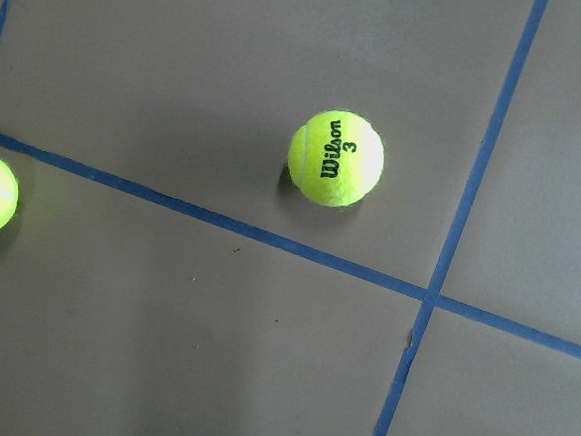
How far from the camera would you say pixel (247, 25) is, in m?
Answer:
0.370 m.
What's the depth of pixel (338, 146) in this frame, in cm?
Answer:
30.5 cm.
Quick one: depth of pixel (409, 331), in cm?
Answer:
36.7 cm.
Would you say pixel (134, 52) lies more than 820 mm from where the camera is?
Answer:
No.
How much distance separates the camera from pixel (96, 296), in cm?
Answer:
36.7 cm.
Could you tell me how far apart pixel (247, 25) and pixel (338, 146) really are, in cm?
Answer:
14.2 cm.
